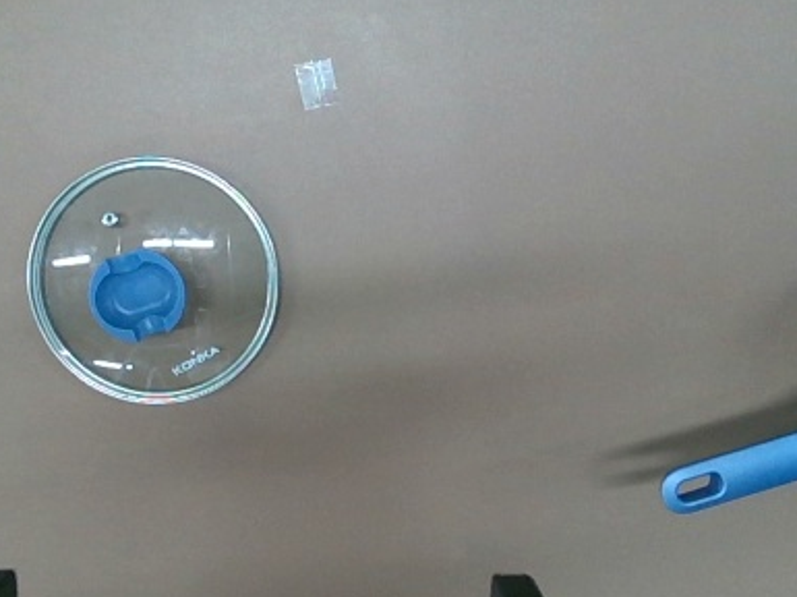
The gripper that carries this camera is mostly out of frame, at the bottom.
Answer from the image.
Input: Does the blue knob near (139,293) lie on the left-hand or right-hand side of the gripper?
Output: From what I can see, left.
